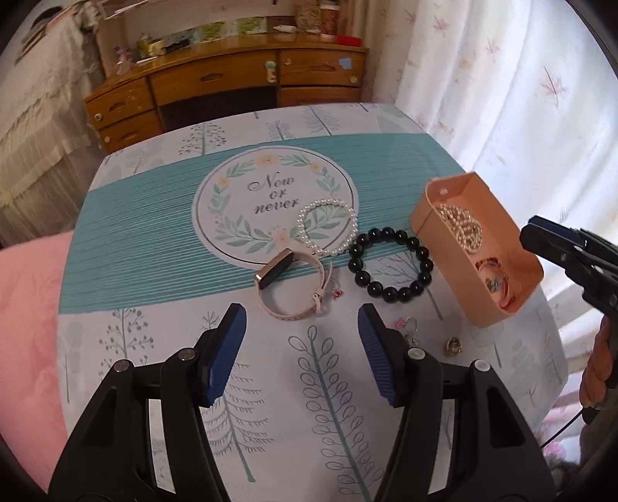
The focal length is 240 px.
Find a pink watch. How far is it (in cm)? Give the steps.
Position in the image: (273, 269)
Edge pixels: (255, 275), (322, 295)
Apparent size = sqrt((322 - 255)**2 + (295 - 275)**2) = 70 px
Real size ~ 6.0 cm
Distance from the camera = focal length * real size / apparent size = 240 * 6.0 / 70 = 20.6 cm
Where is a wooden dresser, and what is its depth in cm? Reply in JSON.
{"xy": [198, 82], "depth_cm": 68.0}
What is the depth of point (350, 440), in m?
0.144
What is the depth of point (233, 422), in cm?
15.0
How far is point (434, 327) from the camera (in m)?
0.197
